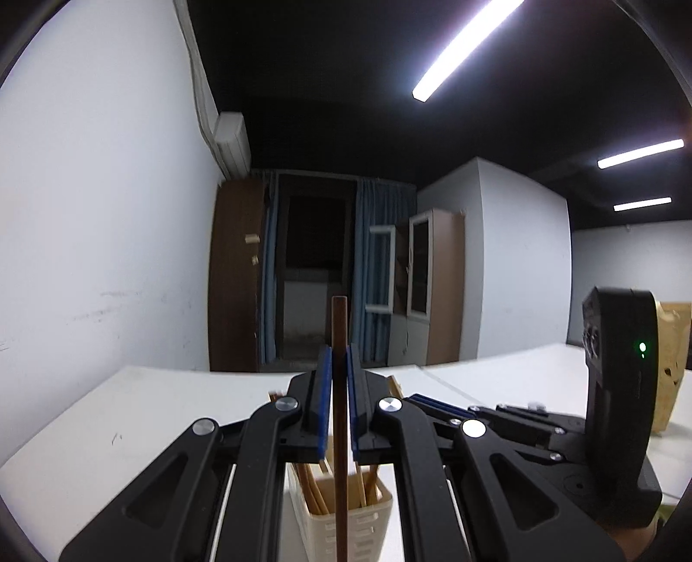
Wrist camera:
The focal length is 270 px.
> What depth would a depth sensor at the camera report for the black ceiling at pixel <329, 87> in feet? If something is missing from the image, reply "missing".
5.4
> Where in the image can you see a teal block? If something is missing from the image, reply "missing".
missing
